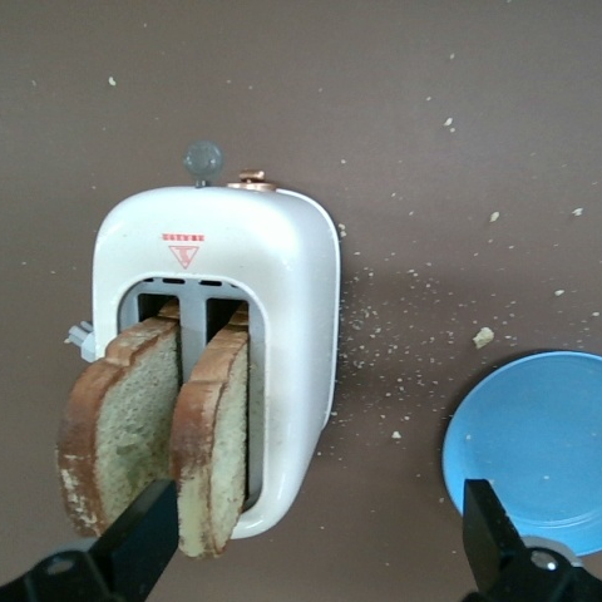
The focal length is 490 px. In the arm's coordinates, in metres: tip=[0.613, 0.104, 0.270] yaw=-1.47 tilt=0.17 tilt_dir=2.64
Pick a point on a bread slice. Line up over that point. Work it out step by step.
Bread slice: at (211, 417)
Spot straight below the gripper: (370, 306)
Error right in the image ≈ -0.059 m
Error up in the image ≈ -0.001 m
Image right, in the arm's axes = (cos(yaw), sin(yaw)) = (cos(-1.47), sin(-1.47)) = (0.101, -0.995)
Image up, in the arm's axes = (-sin(yaw), cos(yaw)) = (0.995, 0.101)
Move = error right × image right + error up × image up = -0.059 × (0.101, -0.995) + (-0.001) × (0.995, 0.101) = (-0.007, 0.059) m
Target = tip + move = (0.613, 0.104) + (-0.007, 0.059) = (0.606, 0.163) m
Length of the move = √((-0.007)² + 0.059²) = 0.059 m
Lined up before the move (within 0.02 m)? 0.059 ≥ 0.02, so no
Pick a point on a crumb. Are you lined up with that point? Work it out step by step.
Crumb: at (483, 337)
Spot straight below the gripper: (370, 306)
Error right in the image ≈ 0.101 m
Error up in the image ≈ -0.028 m
Image right, in the arm's axes = (cos(yaw), sin(yaw)) = (cos(-1.47), sin(-1.47)) = (0.101, -0.995)
Image up, in the arm's axes = (-sin(yaw), cos(yaw)) = (0.995, 0.101)
Move = error right × image right + error up × image up = 0.101 × (0.101, -0.995) + (-0.028) × (0.995, 0.101) = (-0.018, -0.103) m
Target = tip + move = (0.613, 0.104) + (-0.018, -0.103) = (0.595, 0.001) m
Length of the move = √((-0.018)² + (-0.103)²) = 0.105 m
Lined up (within 0.02 m)? 0.105 ≥ 0.02, so no
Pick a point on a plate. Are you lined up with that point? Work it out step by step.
Plate: at (567, 432)
Spot straight below the gripper: (370, 306)
Error right in the image ≈ 0.177 m
Error up in the image ≈ -0.114 m
Image right, in the arm's axes = (cos(yaw), sin(yaw)) = (cos(-1.47), sin(-1.47)) = (0.101, -0.995)
Image up, in the arm's axes = (-sin(yaw), cos(yaw)) = (0.995, 0.101)
Move = error right × image right + error up × image up = 0.177 × (0.101, -0.995) + (-0.114) × (0.995, 0.101) = (-0.096, -0.188) m
Target = tip + move = (0.613, 0.104) + (-0.096, -0.188) = (0.517, -0.084) m
Length of the move = √((-0.096)² + (-0.188)²) = 0.211 m
Lined up (within 0.02 m)? 0.211 ≥ 0.02, so no
